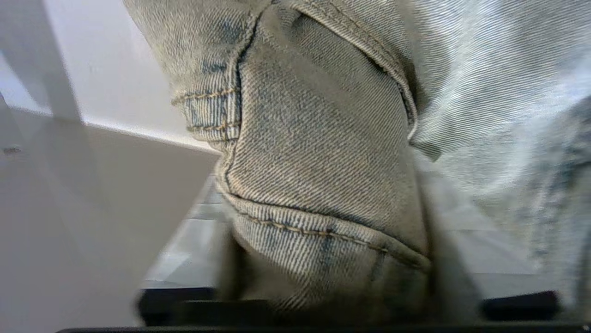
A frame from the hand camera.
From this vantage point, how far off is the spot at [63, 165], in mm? 180
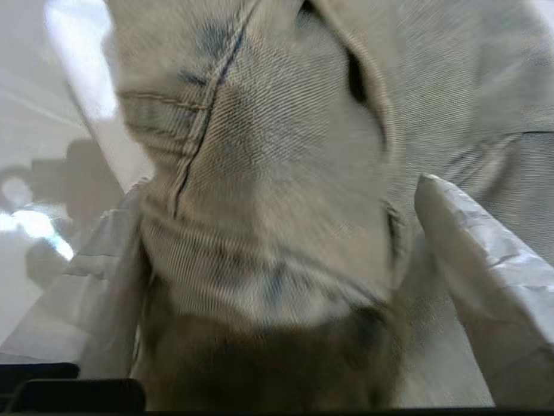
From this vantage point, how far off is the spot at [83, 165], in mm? 250
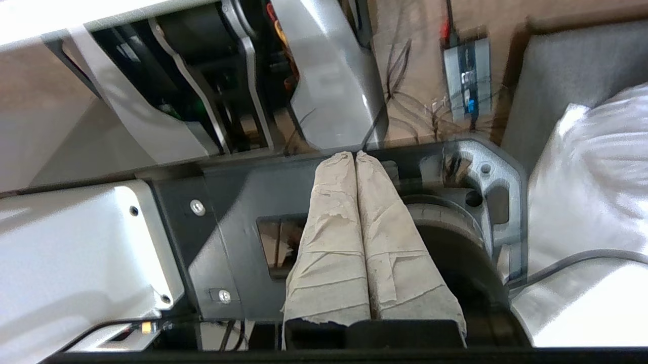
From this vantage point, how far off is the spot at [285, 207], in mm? 257
